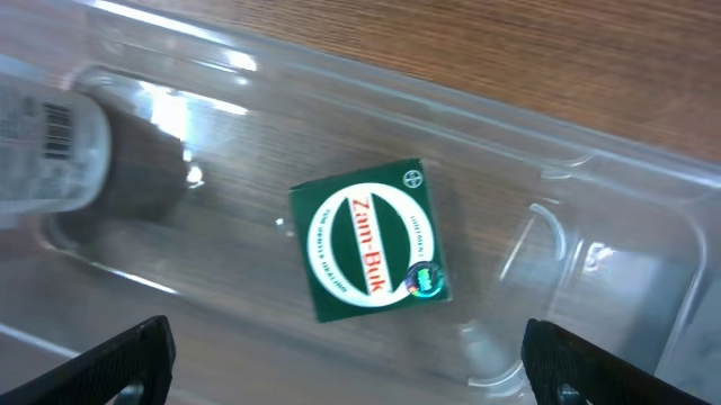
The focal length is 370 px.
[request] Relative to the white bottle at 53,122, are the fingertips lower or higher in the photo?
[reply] The fingertips are lower in the photo.
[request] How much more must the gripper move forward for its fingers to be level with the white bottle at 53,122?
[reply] 9.4 centimetres or so.
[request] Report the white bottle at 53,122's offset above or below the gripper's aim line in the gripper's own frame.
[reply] Move 3.5 centimetres up.
